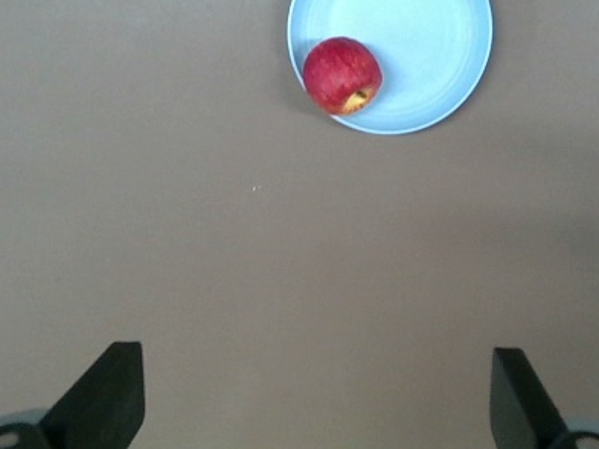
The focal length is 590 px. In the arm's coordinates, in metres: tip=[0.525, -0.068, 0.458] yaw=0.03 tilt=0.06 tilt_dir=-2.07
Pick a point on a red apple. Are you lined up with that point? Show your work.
Red apple: pixel (342, 72)
Going straight down, the gripper lands at: (359, 155)
Gap right in the image ≈ -0.012 m
Gap up in the image ≈ 0.087 m
Image right, in the arm's axes = (cos(yaw), sin(yaw)) = (cos(0.03), sin(0.03)) = (1.000, 0.030)
Image up, in the arm's axes = (-sin(yaw), cos(yaw)) = (-0.030, 1.000)
Move = gap right × image right + gap up × image up = -0.012 × (1.000, 0.030) + 0.087 × (-0.030, 1.000) = (-0.015, 0.087) m
New position = tip + move = (0.525, -0.068) + (-0.015, 0.087) = (0.510, 0.019) m
Distance to move = √((-0.015)² + 0.087²) = 0.088 m
Lined up (within 0.02 m)? 0.088 ≥ 0.02, so no
